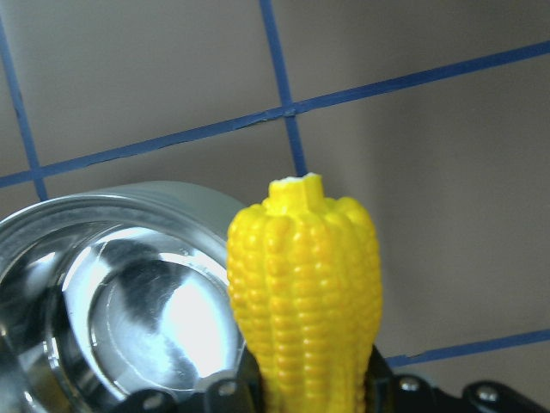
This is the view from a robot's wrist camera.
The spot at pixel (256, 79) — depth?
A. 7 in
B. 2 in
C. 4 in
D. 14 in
D
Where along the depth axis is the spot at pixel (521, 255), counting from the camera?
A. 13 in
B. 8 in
A
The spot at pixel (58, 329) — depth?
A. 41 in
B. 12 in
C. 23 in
B
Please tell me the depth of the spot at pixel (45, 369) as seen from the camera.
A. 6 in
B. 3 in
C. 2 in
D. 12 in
D
